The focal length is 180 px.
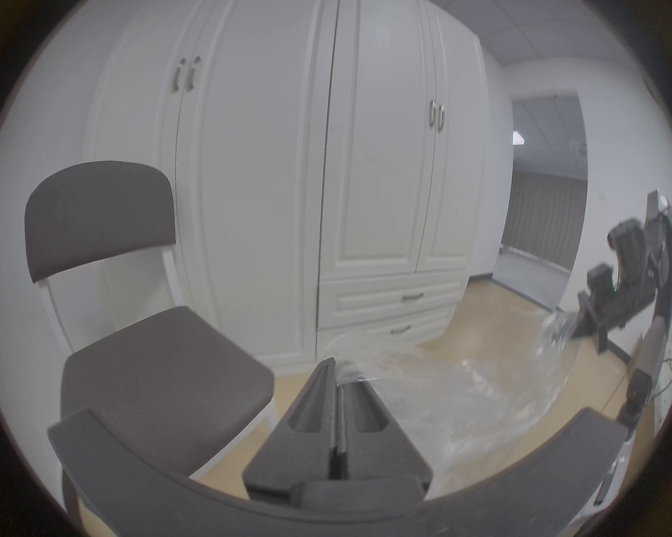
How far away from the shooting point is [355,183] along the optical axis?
0.499 m

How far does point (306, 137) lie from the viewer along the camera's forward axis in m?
0.411

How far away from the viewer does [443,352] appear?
851 millimetres

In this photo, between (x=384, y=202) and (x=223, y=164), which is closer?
(x=223, y=164)

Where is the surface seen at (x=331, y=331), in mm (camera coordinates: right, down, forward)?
(-16, 237, 668)

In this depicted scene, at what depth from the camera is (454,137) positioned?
532 mm

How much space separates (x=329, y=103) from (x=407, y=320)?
86.8 centimetres

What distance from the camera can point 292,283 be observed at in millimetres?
549

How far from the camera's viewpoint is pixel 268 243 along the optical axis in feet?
1.588

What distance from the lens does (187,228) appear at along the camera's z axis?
39.4 cm

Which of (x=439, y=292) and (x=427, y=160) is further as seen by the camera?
(x=439, y=292)

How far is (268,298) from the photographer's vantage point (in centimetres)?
54.1

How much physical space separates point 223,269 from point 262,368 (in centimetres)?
33.0

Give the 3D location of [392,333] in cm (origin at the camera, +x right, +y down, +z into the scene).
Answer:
(26.2, 29.4, 78.9)

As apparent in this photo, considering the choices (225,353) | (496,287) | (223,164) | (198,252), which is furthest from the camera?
(496,287)

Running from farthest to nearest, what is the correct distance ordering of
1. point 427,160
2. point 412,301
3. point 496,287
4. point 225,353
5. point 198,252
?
point 496,287 > point 412,301 > point 427,160 > point 198,252 > point 225,353

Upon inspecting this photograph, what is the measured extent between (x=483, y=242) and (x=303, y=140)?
2150 mm

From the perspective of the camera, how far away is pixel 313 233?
515 mm

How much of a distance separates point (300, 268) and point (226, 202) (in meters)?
0.278

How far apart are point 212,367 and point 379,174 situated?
0.624m

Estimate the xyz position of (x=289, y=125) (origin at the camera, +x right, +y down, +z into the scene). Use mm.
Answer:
(-120, -372, 385)

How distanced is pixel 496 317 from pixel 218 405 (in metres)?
1.757
